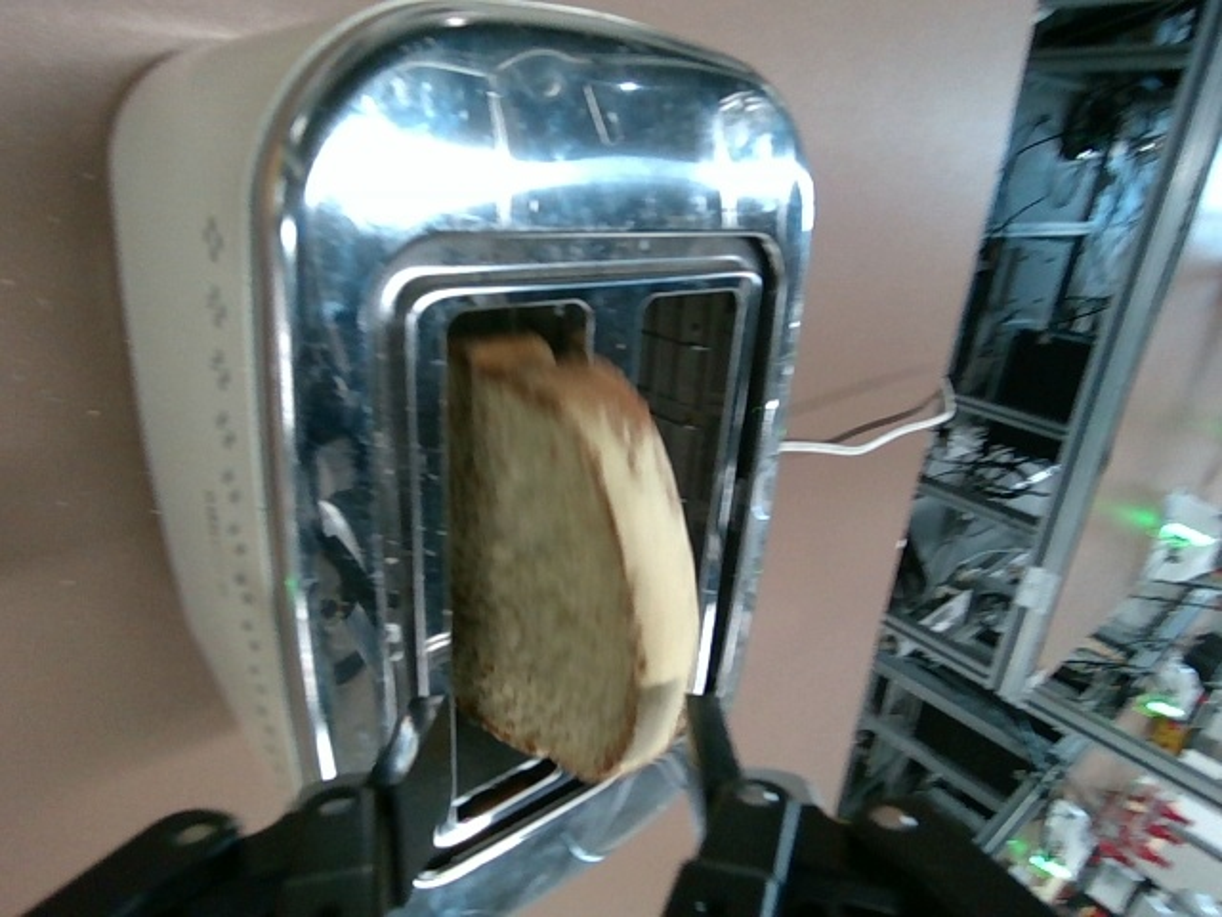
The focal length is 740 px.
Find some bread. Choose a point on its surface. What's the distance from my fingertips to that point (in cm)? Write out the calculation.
Where the fingertips would meet: at (566, 730), depth ≈ 16.4 cm
Bread: at (554, 574), depth ≈ 16.2 cm
Ahead = object depth - fingertip depth = 16.2 - 16.4 = -0.2 cm
Right of the fingertips ≈ -0.3 cm
Down from the fingertips ≈ -3.5 cm
Total distance = √(ahead² + right² + down²) = √((-0.2)² + (-0.3)² + (-3.5)²) = 3.5 cm
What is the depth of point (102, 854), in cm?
32.1
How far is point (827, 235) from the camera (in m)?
0.505
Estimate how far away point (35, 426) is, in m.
0.254
